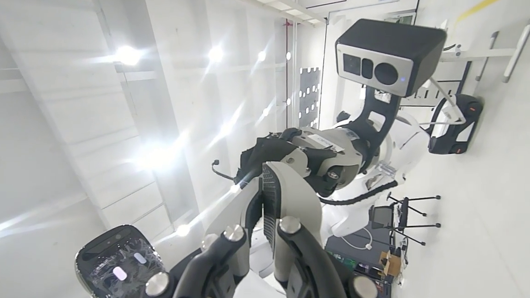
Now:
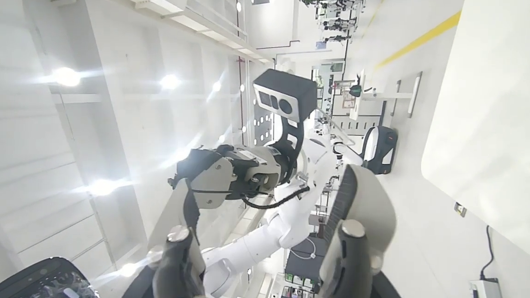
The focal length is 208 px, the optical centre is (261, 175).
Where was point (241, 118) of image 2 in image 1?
[286, 89]
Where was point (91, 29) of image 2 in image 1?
[145, 5]
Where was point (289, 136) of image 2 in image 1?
[371, 115]
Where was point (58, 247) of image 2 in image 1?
[130, 207]
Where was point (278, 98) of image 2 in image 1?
[376, 62]
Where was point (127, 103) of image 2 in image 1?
[179, 79]
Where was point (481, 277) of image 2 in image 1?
out of view
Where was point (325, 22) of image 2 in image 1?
out of view
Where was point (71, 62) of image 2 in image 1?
[130, 40]
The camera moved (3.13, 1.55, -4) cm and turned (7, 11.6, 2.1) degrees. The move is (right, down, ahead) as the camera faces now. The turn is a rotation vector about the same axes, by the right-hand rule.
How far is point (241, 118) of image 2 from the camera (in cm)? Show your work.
Match in image 1: (286, 89)
Lens distortion: small
With the camera's turn undone = (286, 89) rotated by (-7, -11.6, -2.1) degrees = (241, 118)
Disparity in x = 241 − 241 = 0 px, too small to triangulate
Estimated depth ≈ 860.9 cm
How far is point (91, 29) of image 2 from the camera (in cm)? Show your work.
Match in image 1: (145, 5)
Lens distortion: small
With the camera's turn undone = (145, 5) rotated by (-7, -11.6, -2.1) degrees = (90, 29)
Disparity in x = 90 − 91 = -1 px, too small to triangulate
Estimated depth ≈ 396.4 cm
